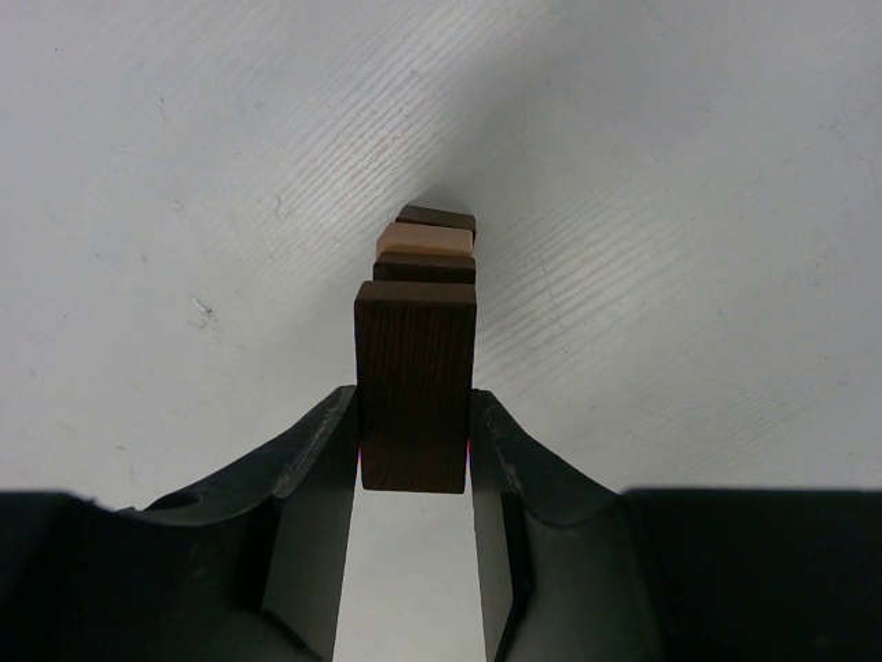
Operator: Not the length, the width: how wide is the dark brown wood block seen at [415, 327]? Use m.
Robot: Maybe 0.029 m.
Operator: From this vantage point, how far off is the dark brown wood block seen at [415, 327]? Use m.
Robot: Its depth is about 0.134 m.
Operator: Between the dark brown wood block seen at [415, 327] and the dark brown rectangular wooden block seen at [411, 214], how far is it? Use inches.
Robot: ~3.4 in
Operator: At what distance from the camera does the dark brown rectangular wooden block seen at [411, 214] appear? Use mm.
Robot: The camera is 207 mm from the dark brown rectangular wooden block seen at [411, 214].
